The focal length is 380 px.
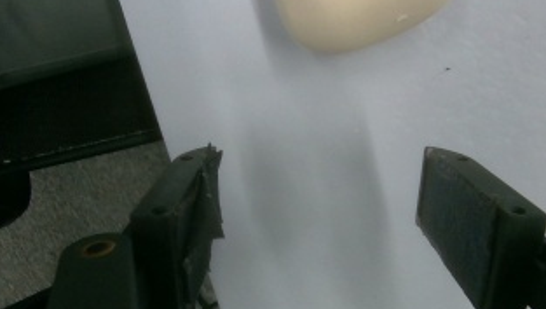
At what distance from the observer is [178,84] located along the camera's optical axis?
12.6 centimetres

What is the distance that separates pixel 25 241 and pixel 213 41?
75.1 centimetres

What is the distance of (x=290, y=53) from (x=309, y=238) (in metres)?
0.068

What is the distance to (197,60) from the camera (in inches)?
4.88

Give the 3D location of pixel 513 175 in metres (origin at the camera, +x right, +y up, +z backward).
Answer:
(0.091, -0.008, -0.140)

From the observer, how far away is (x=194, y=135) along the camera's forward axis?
0.427ft

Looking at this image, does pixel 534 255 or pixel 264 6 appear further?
pixel 264 6

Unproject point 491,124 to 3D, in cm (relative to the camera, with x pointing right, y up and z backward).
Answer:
(7.9, 1.1, -13.5)

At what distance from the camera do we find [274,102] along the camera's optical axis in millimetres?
129

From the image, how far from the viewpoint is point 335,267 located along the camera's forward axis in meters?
0.146

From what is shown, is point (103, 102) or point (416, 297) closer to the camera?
point (416, 297)

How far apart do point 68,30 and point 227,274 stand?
0.152 meters

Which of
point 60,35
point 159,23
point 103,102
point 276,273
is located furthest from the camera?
point 103,102

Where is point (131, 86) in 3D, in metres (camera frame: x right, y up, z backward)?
(-0.096, 0.046, -0.259)

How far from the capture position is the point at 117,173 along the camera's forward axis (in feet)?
2.241

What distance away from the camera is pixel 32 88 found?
0.841ft

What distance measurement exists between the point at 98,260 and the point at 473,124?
0.127m

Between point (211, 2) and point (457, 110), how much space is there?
0.092m

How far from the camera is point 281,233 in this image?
0.141 metres

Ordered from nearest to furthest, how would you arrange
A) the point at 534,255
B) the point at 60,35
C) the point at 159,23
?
the point at 534,255 → the point at 159,23 → the point at 60,35

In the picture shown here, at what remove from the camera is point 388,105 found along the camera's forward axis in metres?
0.131

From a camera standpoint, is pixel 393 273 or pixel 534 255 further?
pixel 393 273
